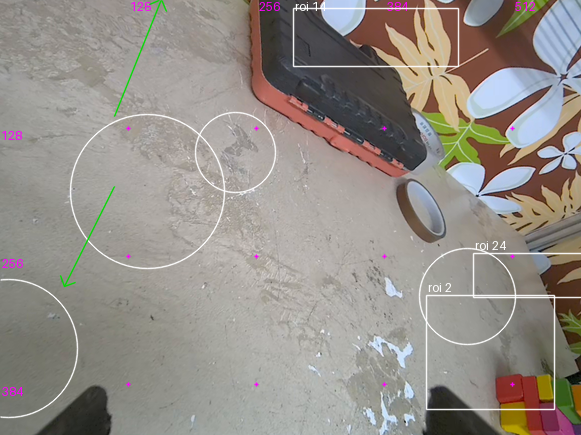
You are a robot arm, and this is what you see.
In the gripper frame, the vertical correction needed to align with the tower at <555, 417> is 9.8 inches down.
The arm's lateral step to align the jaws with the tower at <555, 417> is 12.1 inches right.
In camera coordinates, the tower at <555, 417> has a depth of 14.0 inches.
